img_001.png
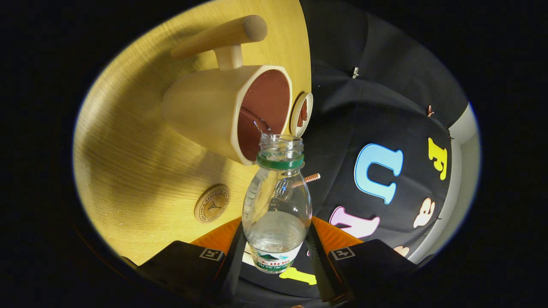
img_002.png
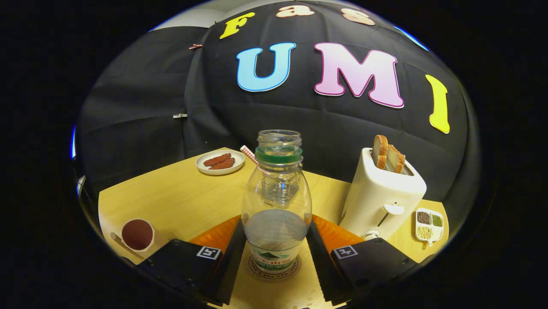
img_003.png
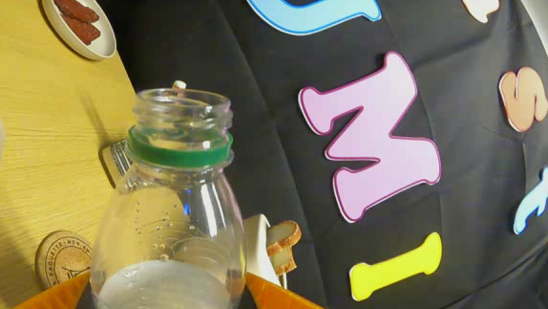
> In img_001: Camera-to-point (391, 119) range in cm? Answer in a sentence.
Measured from the camera, point (391, 119) is 65.0 centimetres away.
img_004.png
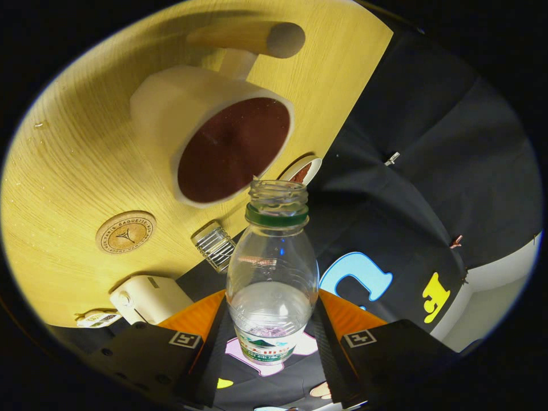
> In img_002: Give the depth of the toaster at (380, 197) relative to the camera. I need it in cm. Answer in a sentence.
The depth at the toaster at (380, 197) is 15.2 centimetres.
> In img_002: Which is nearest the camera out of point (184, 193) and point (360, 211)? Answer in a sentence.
In the depth comparison of point (184, 193) and point (360, 211), the closer one is point (360, 211).
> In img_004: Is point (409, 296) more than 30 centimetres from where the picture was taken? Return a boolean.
true
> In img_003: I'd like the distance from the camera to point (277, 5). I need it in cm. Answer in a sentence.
Point (277, 5) is at a depth of 64.2 centimetres.
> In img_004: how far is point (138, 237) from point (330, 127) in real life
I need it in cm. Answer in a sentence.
The estimated distance from point (138, 237) to point (330, 127) is 57.3 centimetres.
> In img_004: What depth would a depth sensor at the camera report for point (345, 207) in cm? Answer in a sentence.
Looking through the camera, point (345, 207) is about 80.6 centimetres away.
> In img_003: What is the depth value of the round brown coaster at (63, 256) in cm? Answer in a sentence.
The round brown coaster at (63, 256) sits 22.4 centimetres from the camera.
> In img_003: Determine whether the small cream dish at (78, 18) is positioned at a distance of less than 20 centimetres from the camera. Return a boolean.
false
